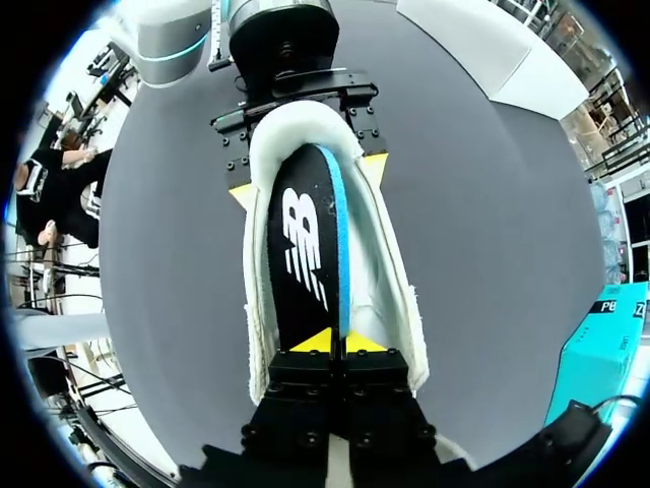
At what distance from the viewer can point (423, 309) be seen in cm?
17.5

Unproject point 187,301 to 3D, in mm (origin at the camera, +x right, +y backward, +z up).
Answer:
(-156, -174, -53)

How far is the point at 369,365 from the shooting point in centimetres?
7.6

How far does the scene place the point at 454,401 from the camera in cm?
16.3

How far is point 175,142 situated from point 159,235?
12.9 centimetres

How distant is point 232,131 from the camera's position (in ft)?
0.422

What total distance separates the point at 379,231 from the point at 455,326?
0.139 m

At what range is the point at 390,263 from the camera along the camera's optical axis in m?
0.109

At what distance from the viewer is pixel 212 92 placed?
20.7 cm

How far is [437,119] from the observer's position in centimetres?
19.8

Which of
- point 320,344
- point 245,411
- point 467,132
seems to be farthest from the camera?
point 467,132

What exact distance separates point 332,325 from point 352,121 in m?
0.141

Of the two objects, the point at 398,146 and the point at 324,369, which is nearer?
the point at 324,369

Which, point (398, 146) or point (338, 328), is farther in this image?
point (398, 146)

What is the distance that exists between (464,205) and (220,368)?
297 millimetres

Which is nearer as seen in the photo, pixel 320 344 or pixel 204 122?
pixel 320 344

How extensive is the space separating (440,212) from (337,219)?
13.5 centimetres

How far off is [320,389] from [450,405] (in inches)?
7.66

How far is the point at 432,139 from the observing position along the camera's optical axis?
0.195 metres

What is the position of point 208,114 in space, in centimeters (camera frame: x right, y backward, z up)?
(-17.3, -20.1, 18.0)

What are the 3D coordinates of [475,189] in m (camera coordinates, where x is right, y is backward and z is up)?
(0.146, -0.189, 0.065)

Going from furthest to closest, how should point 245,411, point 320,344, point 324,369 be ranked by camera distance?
point 245,411
point 320,344
point 324,369

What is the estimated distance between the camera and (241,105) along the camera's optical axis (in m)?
0.126
